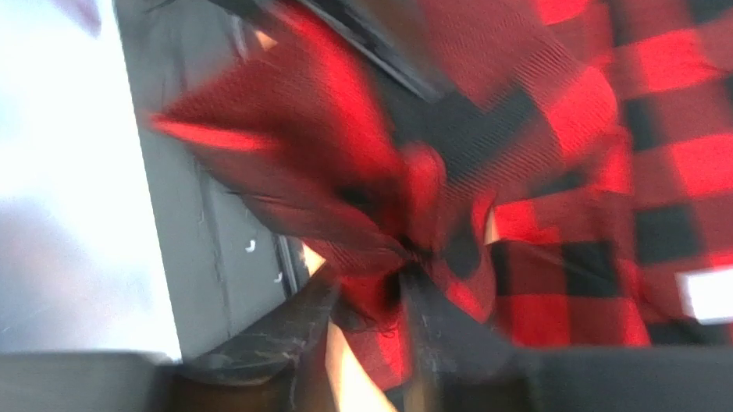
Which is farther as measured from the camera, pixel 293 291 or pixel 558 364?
pixel 293 291

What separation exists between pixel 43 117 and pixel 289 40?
54.6cm

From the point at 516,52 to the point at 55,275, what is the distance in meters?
0.538

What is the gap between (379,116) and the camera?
0.101 meters

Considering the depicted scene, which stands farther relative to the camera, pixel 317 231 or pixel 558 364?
pixel 317 231

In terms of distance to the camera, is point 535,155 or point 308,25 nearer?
point 308,25

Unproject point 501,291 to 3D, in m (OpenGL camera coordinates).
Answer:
(0.095, -0.060, -0.353)

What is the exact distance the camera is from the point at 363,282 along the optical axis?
122mm

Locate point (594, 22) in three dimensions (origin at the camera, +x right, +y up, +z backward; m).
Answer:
(0.155, 0.125, -0.339)

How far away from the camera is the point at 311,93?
94mm

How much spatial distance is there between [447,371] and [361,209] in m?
0.050

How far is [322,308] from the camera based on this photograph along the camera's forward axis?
106 millimetres

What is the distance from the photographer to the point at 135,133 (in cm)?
48.0

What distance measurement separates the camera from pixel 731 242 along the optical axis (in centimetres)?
30.0

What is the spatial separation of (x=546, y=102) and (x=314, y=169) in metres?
0.061

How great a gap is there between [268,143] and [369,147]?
0.020 metres

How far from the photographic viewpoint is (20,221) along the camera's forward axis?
0.531 meters

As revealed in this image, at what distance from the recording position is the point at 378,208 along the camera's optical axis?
0.373ft

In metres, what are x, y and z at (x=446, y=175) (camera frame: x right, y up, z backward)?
(0.019, 0.007, -0.116)

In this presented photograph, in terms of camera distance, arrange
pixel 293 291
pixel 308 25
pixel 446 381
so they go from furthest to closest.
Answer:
pixel 293 291, pixel 308 25, pixel 446 381

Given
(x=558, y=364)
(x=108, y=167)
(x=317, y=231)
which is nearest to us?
(x=558, y=364)

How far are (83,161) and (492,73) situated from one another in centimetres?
49.6

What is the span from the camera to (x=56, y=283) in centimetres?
51.0
